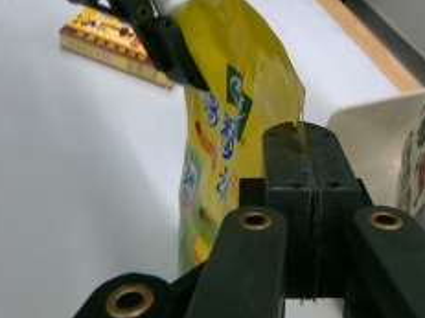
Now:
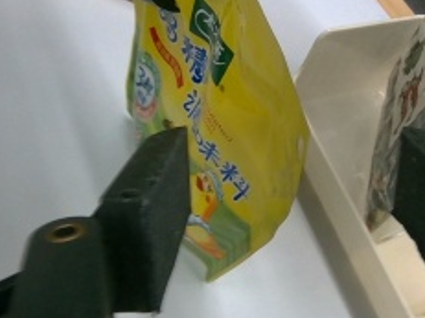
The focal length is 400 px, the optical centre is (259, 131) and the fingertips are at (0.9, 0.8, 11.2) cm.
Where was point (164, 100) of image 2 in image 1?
[201, 188]
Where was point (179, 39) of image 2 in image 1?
[219, 121]
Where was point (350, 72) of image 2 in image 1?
[364, 144]
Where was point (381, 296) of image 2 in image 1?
out of view
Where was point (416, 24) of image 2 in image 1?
out of view
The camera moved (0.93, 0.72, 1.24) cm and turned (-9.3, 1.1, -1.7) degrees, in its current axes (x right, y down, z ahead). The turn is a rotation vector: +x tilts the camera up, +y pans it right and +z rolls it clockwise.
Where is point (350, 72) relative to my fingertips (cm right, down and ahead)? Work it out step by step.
Same point in image 1: (364, 144)
Lens distortion: small
Without the rotation = (364, 144) rotated by (9.3, -1.1, 1.7) degrees = (357, 82)
Disparity in y = 82 - 72 = 10 px
Pixels from centre = 82 - 131 = -49 px
Depth = (focal length * move down - pixels from centre * move ahead) / disparity = (400 * 0.72 - (-49) * 1.24) / 10 = (288 - (-60.76)) / 10 = 348.76 / 10 = 34.9 cm
Right of the camera = (x - centre x) * depth / focal length = (350 - 259) * 34.9 / 400 = 7.9 cm
Down from the camera = (y - centre y) * depth / focal length = (72 - 131) * 34.9 / 400 = -5.1 cm
Offset = (right, down, depth) - fingertips = (7.9, -5.1, 34.9) - (0.9, 0.8, 11.2) = (7.0, -5.9, 23.7) cm
Between the fingers? no
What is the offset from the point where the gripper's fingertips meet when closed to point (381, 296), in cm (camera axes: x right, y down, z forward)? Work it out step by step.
Same point in image 1: out of view, so can't triangulate
Estimated depth ~ 25.6 cm
Right of the camera = (x - centre x) * depth / focal length = (381 - 259) * 25.6 / 400 = 7.8 cm
Down from the camera = (y - centre y) * depth / focal length = (296 - 131) * 25.6 / 400 = 10.6 cm
Offset = (right, down, depth) - fingertips = (7.8, 10.6, 25.6) - (0.9, 0.8, 11.2) = (6.9, 9.8, 14.4) cm
Between the fingers? no
